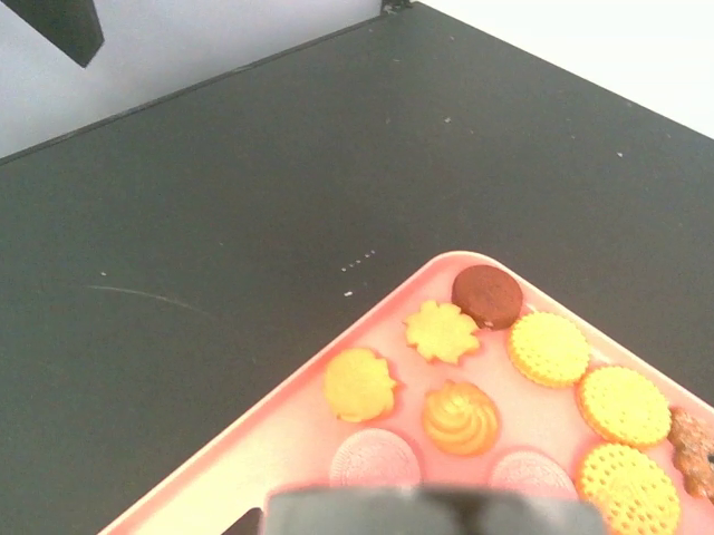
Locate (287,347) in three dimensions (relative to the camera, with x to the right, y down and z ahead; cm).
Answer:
(-4.2, 4.8, 28.9)

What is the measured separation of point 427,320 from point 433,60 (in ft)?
1.171

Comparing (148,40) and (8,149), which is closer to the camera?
(8,149)

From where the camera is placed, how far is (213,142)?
41.0 centimetres

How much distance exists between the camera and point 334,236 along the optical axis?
35.0 centimetres

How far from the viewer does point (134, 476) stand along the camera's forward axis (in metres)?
0.234

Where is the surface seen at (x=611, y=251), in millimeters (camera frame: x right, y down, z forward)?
(188, -12, 364)

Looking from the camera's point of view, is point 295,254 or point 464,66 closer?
point 295,254

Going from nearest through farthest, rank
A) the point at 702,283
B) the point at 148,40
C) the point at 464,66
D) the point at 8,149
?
the point at 702,283, the point at 8,149, the point at 148,40, the point at 464,66

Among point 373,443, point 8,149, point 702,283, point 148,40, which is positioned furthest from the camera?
point 148,40

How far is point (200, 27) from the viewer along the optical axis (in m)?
0.491

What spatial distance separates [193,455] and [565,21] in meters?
0.570

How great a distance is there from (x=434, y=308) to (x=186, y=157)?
24.2cm

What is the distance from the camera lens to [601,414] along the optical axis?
26.5 cm

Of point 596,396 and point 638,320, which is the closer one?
point 596,396

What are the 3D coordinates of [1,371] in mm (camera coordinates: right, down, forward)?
(-201, 59, 263)

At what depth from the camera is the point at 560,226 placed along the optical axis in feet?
1.233

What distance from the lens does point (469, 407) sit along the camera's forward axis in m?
0.258

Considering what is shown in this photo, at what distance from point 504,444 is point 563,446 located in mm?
32

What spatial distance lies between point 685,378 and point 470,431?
0.489 ft

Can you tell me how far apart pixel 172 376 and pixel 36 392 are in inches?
2.88

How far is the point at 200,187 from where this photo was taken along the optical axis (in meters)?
0.373

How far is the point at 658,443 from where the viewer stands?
26.1cm
